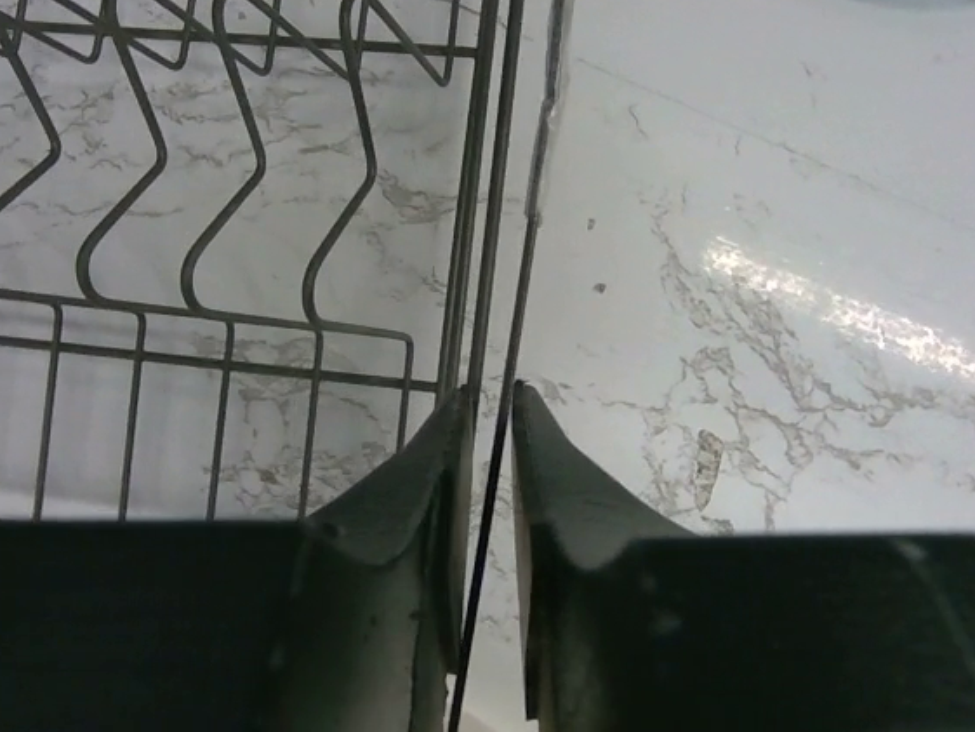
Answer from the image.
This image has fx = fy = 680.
Q1. After a forward step of 9 cm, would the gripper's fingertips sit beyond the dish rack near [197, 84]?
A1. No.

Q2. In the camera view, which horizontal direction from the dish rack near [197, 84] is the gripper in?
A2. Right.

